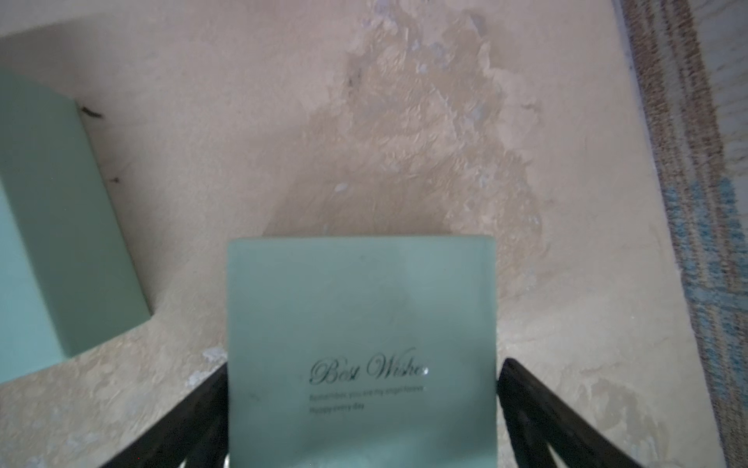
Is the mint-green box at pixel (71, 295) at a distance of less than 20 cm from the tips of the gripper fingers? yes
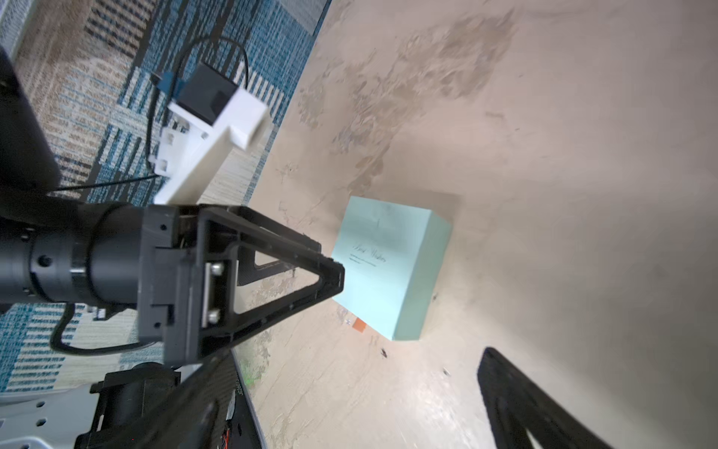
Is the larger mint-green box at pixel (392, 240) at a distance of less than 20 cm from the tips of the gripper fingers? yes
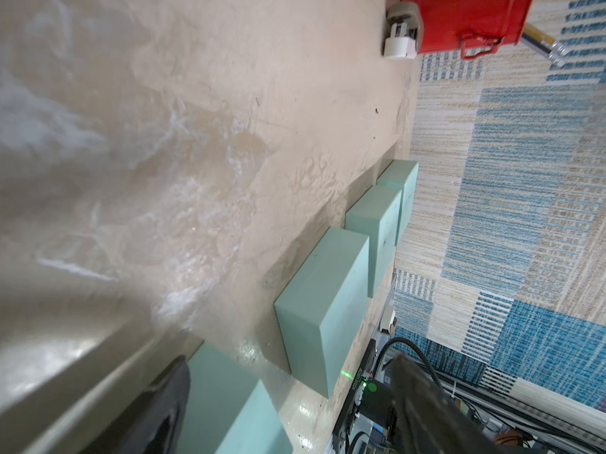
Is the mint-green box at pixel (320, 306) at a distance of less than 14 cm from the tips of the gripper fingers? yes
